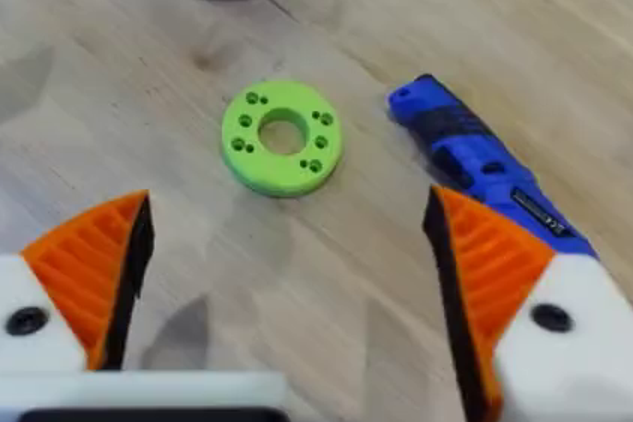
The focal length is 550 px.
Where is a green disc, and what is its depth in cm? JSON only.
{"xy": [284, 176], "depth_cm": 38.7}
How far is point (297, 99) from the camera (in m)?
0.410
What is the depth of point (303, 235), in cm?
39.4
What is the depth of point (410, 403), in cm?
36.2
